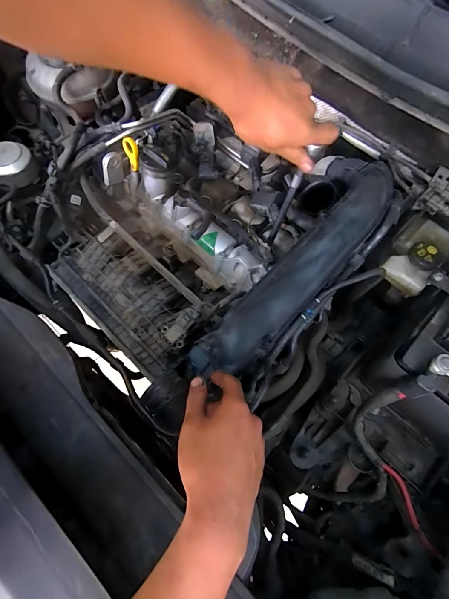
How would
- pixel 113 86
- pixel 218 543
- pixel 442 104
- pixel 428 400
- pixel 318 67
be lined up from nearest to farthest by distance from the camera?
1. pixel 218 543
2. pixel 442 104
3. pixel 428 400
4. pixel 318 67
5. pixel 113 86

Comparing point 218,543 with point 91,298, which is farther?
point 91,298

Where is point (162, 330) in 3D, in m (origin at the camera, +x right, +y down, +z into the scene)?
(-0.103, 0.052, 0.535)

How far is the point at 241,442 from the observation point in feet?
0.942

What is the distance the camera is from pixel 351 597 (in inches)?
18.53

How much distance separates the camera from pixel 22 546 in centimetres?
28.6

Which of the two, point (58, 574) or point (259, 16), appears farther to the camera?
point (259, 16)

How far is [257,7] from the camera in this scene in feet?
1.580

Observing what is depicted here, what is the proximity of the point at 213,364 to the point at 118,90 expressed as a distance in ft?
2.031

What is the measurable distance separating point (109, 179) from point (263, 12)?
14.46 inches

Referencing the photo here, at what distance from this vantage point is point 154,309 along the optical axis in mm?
573

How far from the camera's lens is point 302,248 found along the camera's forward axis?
487mm

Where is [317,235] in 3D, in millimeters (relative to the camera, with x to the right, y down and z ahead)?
(142, -98, 487)

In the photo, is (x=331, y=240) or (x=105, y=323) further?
(x=105, y=323)

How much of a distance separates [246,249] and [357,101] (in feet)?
0.993

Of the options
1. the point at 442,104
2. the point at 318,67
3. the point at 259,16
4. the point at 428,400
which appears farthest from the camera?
the point at 318,67

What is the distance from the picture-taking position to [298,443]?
573mm

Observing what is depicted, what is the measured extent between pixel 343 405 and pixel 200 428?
38.2cm

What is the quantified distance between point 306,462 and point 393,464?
0.142 m

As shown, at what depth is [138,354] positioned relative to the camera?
55.6 centimetres

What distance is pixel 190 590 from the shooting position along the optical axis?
0.224 metres

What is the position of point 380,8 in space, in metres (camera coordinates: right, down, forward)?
(0.215, -0.403, 0.443)
